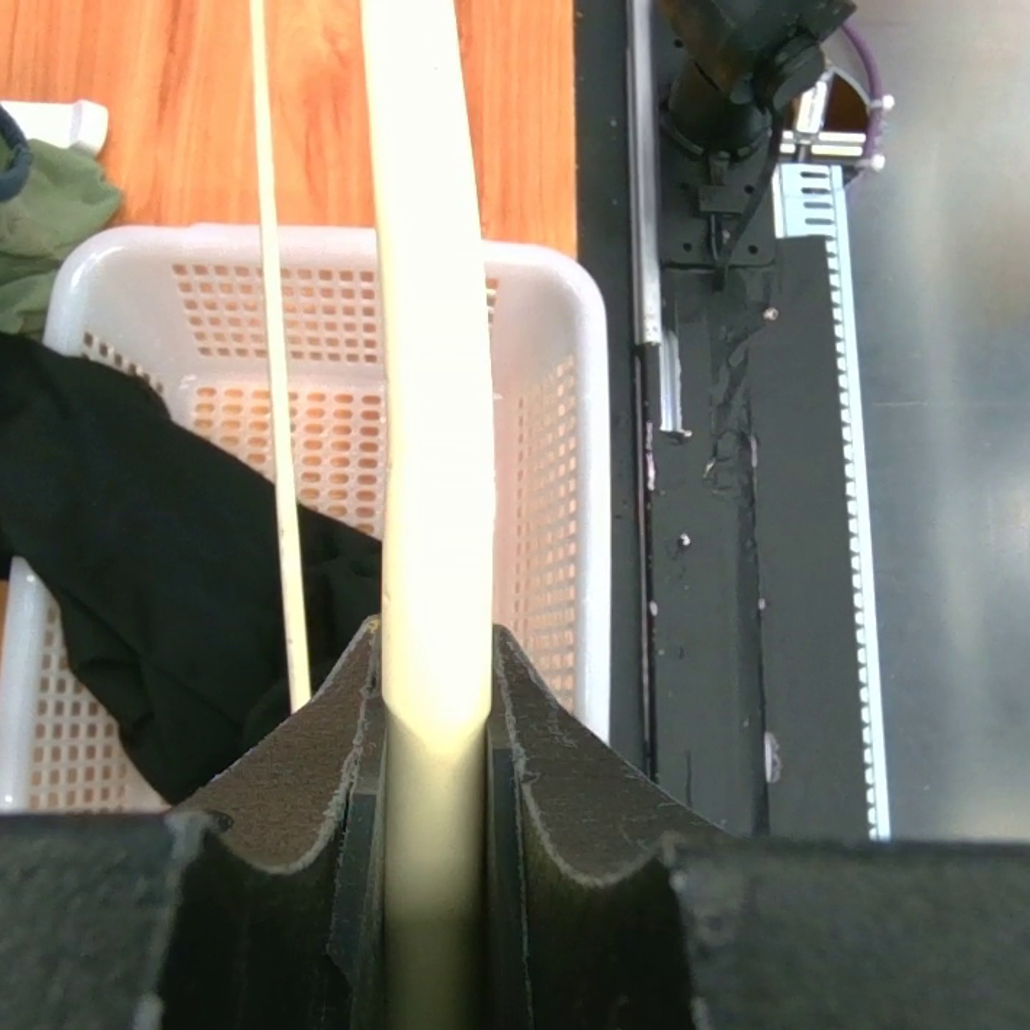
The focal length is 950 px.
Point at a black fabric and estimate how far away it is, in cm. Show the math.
Location: (114, 499)
Opposite edges: (55, 594), (233, 457)
Apparent span = √((233 - 55)² + (594 - 457)²) = 225 px
True span ≈ 10.9 cm
Depth = focal length · true span / apparent span = 950 · 10.9 / 225 = 46.0 cm
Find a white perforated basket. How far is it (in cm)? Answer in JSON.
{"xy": [159, 285], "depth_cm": 47.2}
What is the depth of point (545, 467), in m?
0.482
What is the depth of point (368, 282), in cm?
47.4
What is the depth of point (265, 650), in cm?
45.3
